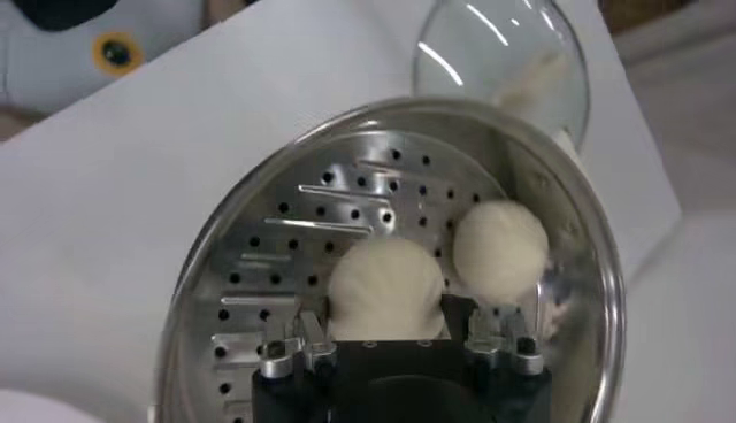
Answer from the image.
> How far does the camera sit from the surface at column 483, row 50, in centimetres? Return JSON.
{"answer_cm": 48.2}
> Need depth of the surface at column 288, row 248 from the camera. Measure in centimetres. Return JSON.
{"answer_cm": 24.5}
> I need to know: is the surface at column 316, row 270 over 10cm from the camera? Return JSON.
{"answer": true}
